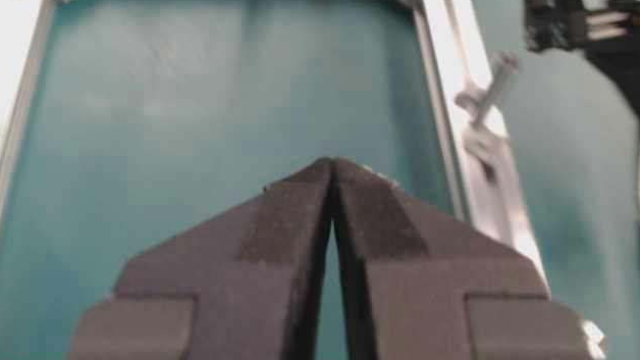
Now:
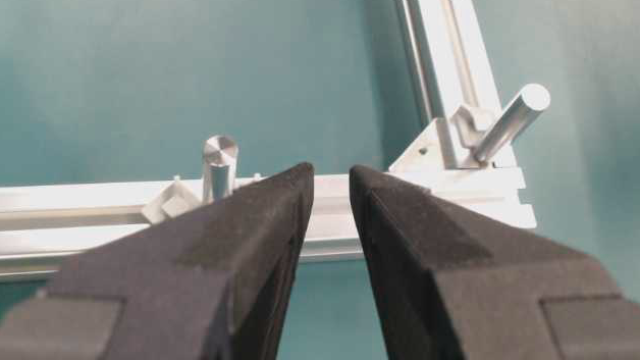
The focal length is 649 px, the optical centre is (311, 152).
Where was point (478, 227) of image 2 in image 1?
on the gripper
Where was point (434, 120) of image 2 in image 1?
hidden
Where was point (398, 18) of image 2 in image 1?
[451, 212]
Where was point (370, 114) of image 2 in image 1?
hidden
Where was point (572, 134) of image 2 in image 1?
[633, 338]
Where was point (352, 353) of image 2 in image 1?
out of view
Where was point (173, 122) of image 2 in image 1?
hidden
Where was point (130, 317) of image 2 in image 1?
on the gripper
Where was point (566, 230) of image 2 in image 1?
out of view
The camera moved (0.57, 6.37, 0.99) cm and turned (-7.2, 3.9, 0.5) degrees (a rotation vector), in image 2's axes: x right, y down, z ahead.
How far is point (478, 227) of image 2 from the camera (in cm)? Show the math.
Match in image 1: it moves with the camera, so can't triangulate
Depth by eye ≈ 9.4 cm
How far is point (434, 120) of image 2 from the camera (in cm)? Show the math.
Match in image 1: hidden, so can't triangulate
Depth by eye ≈ 31.6 cm
